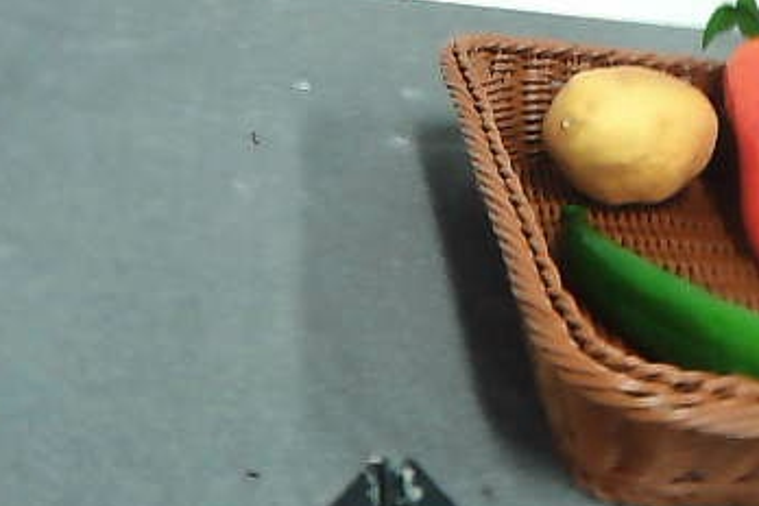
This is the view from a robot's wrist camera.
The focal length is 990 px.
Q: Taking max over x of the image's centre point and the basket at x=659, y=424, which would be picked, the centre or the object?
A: the object
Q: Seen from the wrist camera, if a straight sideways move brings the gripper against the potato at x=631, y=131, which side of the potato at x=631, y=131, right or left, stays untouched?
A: right
